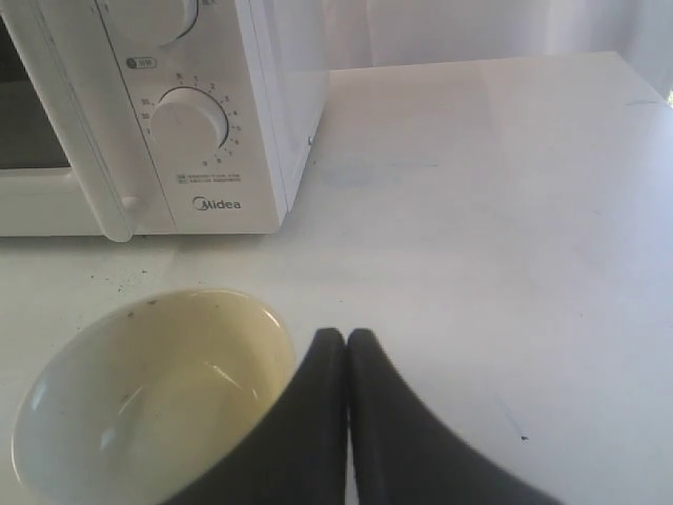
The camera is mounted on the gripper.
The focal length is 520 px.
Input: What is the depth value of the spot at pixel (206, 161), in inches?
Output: approximately 13.8 inches
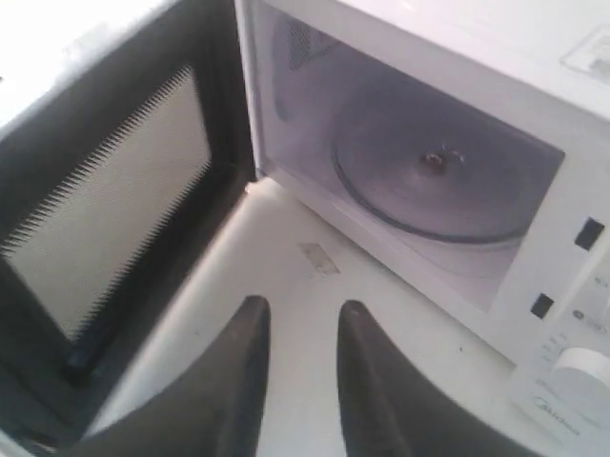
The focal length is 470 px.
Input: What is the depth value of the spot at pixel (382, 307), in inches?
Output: approximately 17.8 inches
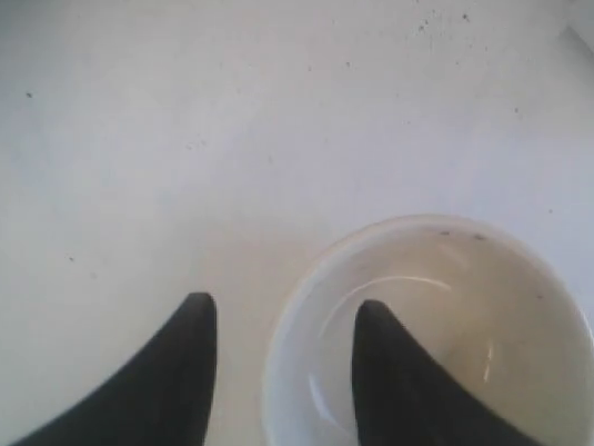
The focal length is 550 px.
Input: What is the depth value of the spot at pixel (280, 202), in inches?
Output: approximately 9.9 inches
